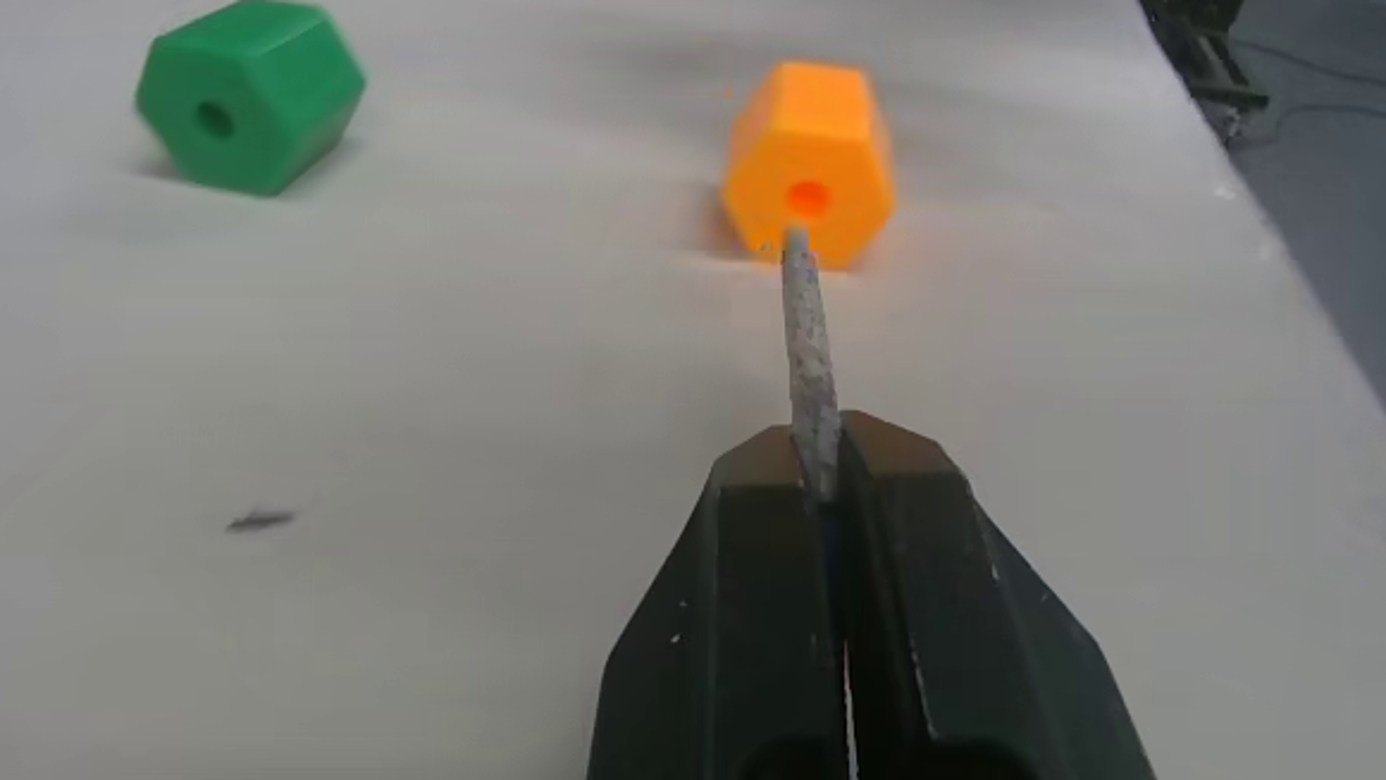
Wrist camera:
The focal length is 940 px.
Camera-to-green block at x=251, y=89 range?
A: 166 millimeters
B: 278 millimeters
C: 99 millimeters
A: 166 millimeters

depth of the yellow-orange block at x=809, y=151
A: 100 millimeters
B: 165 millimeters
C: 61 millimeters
B: 165 millimeters

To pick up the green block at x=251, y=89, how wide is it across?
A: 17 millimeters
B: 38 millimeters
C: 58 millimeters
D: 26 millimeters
B: 38 millimeters

